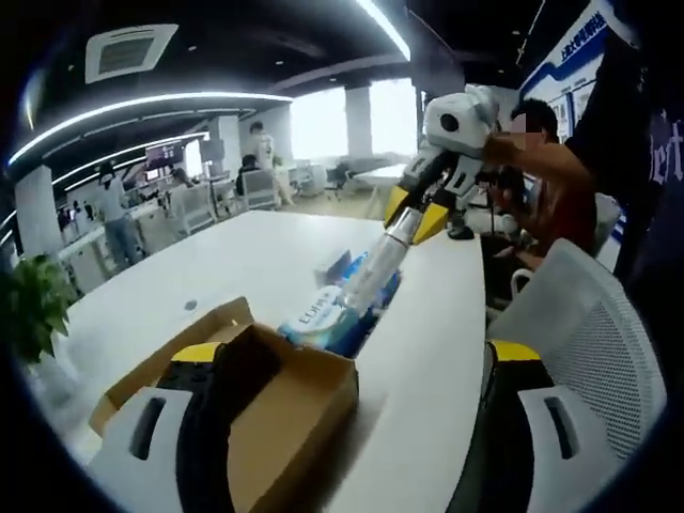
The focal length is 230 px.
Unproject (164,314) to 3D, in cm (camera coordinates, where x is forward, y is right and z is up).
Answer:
(39.2, -45.7, -16.3)

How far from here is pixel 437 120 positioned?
0.206 metres

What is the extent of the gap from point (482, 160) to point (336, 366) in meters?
0.286

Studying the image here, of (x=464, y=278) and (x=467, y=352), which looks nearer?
(x=467, y=352)

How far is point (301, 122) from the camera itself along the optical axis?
5.195 m

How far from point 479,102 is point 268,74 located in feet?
17.126

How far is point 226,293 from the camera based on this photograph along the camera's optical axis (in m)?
0.486

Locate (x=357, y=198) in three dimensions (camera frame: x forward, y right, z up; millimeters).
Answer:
(4497, 119, 1001)

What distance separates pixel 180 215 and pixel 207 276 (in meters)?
2.400

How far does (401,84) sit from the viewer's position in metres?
3.992

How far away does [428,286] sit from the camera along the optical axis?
0.477 metres

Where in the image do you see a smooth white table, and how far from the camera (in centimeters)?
[245, 250], 71.3 centimeters

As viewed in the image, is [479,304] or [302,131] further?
[302,131]

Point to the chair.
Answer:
[599,342]

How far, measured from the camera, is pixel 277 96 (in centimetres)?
466.1

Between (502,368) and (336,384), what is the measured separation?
0.233 m

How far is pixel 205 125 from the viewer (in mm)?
5025

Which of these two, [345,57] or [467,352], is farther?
[345,57]

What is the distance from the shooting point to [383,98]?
14.121 feet
